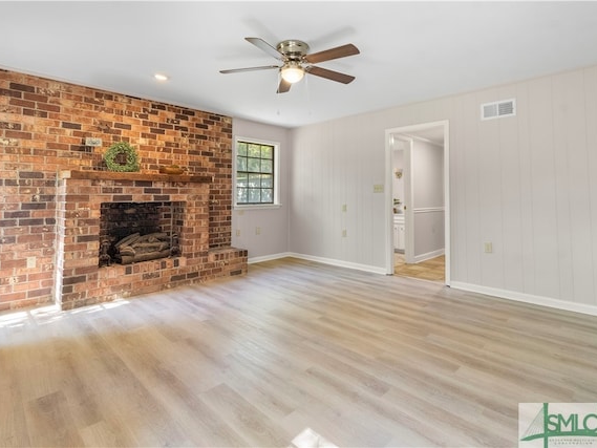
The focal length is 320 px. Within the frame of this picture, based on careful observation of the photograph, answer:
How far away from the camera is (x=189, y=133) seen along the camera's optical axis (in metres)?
4.55

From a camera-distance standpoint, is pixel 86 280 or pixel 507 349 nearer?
pixel 507 349

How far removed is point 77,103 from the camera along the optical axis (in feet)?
11.5

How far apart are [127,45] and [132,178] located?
54.6 inches

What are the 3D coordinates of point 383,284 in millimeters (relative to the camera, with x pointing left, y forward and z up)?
(-1108, 4167, -798)

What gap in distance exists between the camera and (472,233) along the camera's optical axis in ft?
12.9

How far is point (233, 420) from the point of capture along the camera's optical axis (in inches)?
62.5

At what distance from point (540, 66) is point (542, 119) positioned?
0.55 meters

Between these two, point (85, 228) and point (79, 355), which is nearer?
point (79, 355)

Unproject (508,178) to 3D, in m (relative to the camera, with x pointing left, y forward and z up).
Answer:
(-2.38, 3.66, 0.51)

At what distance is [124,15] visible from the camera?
2.23m

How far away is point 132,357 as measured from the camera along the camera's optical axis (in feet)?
7.17

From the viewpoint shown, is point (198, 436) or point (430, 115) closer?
point (198, 436)

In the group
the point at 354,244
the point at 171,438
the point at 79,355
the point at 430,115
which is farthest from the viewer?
the point at 354,244

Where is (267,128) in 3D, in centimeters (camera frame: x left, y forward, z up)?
(57, 566, 172)

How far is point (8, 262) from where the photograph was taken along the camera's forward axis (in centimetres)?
308

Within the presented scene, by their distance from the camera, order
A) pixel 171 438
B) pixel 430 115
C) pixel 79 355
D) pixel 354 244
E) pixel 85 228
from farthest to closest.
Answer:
pixel 354 244
pixel 430 115
pixel 85 228
pixel 79 355
pixel 171 438

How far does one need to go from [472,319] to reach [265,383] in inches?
83.1

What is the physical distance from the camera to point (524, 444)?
1466 mm

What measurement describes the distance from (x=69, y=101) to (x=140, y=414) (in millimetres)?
3471

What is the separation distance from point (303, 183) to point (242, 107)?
184 centimetres

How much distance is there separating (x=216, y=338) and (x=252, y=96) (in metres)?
2.96

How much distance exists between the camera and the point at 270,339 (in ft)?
8.23
